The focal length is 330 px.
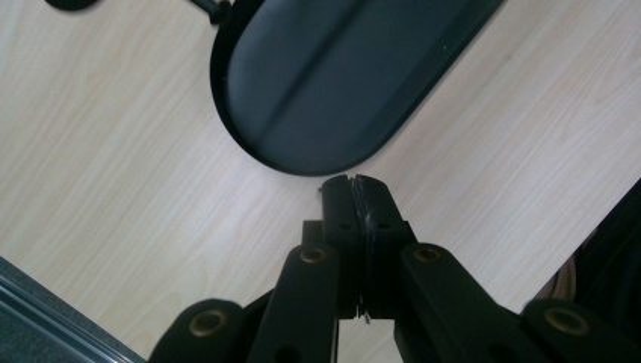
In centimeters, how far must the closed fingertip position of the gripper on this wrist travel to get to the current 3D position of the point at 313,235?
2.8

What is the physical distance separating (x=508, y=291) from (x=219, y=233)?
258 mm

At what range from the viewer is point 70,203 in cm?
29.0

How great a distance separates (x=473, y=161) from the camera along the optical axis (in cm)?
27.6

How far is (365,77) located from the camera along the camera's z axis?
0.271m

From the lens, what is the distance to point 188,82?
275mm

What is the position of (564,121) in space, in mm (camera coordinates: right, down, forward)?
(203, -50, 271)

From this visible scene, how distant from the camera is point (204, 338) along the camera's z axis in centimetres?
5.2

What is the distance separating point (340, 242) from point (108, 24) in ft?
0.984

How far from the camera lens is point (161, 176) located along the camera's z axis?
28.4cm

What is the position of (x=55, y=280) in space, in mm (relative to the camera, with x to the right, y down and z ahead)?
(-245, 91, 301)

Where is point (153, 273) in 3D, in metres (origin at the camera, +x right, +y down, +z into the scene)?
(-0.152, 0.083, 0.296)

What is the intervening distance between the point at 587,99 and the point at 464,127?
0.102 meters

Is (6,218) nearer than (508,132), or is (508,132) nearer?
(508,132)

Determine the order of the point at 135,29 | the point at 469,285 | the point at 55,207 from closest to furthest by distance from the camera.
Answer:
the point at 469,285 → the point at 135,29 → the point at 55,207

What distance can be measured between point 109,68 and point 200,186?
4.89 inches

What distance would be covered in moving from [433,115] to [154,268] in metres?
0.278

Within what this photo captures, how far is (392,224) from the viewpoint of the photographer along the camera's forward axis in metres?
0.082

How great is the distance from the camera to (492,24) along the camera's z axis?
26.4 cm

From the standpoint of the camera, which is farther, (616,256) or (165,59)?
(616,256)

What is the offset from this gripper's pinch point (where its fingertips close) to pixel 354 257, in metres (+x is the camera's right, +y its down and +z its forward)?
(-0.001, 0.012, -0.031)

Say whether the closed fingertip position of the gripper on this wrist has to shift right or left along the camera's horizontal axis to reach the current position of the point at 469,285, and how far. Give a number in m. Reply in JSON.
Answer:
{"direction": "right", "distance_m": 0.019}

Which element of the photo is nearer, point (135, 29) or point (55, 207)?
point (135, 29)

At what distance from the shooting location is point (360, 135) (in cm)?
27.6

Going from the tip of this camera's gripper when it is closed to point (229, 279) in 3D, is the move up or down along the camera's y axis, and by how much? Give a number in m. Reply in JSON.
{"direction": "down", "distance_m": 0.080}

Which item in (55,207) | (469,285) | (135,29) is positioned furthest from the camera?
(55,207)

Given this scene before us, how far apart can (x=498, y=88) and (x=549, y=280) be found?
0.175 meters
